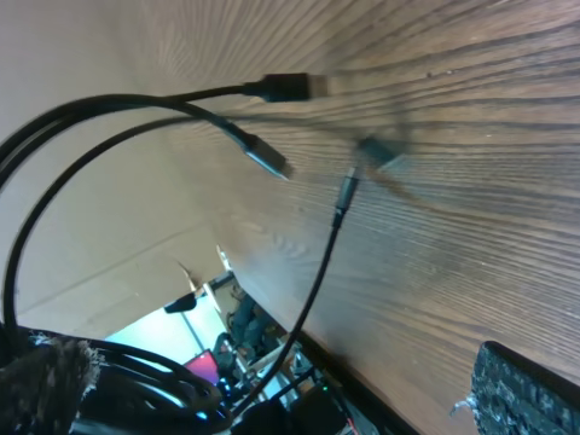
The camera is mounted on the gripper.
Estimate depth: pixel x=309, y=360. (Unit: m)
0.575 m
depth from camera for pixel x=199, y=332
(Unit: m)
4.144 m
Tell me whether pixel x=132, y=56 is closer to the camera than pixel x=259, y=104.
no
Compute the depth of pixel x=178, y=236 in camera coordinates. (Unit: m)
0.961 m
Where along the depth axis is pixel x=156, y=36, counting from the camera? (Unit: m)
0.560 m
